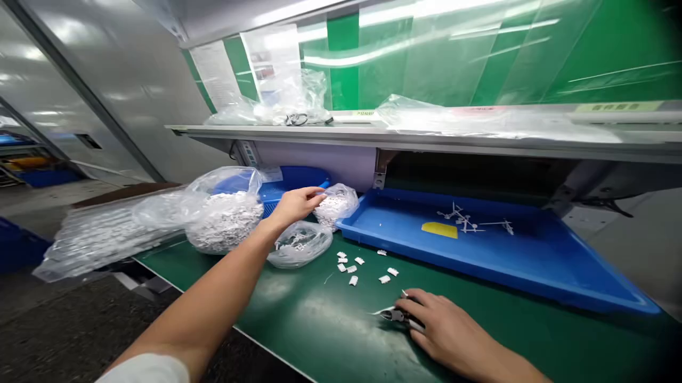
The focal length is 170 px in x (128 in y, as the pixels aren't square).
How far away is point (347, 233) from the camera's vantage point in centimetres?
48.2

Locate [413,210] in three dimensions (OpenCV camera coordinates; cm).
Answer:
(25.0, 9.5, 64.4)

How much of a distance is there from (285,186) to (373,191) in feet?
1.339

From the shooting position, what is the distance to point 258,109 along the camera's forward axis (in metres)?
0.521

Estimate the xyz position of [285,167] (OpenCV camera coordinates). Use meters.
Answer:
(-0.298, -0.149, 0.803)

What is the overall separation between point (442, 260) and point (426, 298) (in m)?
0.120

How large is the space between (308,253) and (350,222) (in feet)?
0.599

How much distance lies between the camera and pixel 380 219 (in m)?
0.584

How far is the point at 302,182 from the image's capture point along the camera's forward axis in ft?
2.468

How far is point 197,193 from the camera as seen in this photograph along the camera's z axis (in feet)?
1.254

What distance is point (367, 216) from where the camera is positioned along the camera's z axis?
59.8cm

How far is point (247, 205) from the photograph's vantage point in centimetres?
43.1

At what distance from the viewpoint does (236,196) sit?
44.7 cm

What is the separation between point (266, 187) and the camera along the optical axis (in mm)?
776

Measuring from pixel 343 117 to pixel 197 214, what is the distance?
0.528m

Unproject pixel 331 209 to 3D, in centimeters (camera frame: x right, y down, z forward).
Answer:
(-5.0, 7.6, 52.9)
